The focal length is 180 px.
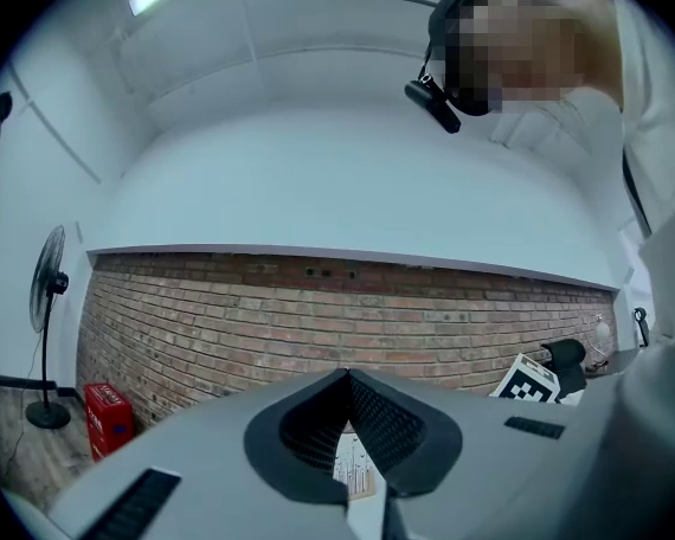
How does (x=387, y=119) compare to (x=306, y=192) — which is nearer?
(x=306, y=192)

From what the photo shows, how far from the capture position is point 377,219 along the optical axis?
0.798 meters

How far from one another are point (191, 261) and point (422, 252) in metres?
1.301

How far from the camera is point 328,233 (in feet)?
2.554

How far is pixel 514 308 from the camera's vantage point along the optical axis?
0.736 meters

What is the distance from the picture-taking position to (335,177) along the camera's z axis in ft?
3.017

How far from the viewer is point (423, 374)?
65.5 cm

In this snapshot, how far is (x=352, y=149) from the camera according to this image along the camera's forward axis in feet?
3.351

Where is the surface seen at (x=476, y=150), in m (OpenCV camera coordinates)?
(1.121, -1.017, 1.079)

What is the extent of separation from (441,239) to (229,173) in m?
1.303

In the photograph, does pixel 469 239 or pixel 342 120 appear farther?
pixel 342 120

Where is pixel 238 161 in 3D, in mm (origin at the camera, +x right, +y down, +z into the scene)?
(-675, -734, 1047)

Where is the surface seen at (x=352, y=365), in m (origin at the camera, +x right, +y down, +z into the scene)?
(0.058, 0.404, 0.692)

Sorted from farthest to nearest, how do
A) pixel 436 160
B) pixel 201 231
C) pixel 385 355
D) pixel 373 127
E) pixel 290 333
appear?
pixel 373 127 → pixel 436 160 → pixel 201 231 → pixel 290 333 → pixel 385 355

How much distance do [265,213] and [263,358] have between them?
2.232ft

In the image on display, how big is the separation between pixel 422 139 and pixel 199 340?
192.7 cm

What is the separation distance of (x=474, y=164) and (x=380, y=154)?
2.403 feet

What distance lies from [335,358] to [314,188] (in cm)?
82.6

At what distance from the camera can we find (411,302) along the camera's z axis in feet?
2.589

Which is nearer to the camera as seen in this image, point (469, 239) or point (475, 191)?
point (469, 239)

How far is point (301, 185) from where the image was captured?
906 mm

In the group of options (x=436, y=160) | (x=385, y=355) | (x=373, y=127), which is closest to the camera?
(x=385, y=355)

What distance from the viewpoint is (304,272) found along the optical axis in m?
0.872
